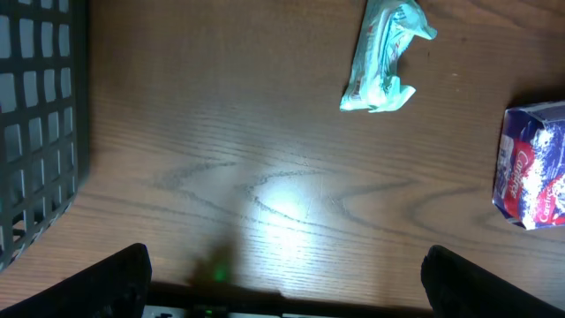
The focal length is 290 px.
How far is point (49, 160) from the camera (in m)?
0.252
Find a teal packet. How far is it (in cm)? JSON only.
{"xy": [395, 21], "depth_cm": 24.7}
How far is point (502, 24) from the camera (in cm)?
29.2
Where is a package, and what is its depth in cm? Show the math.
Pixel: (528, 193)
Opposite edges: (528, 107), (528, 229)
Size in the image = 229 - 107 = 122 px
True size ≈ 13.1 cm
Distance from the camera = focal length · true size / size in the image = 290 · 13.1 / 122 = 31.1 cm
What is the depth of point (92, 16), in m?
0.287
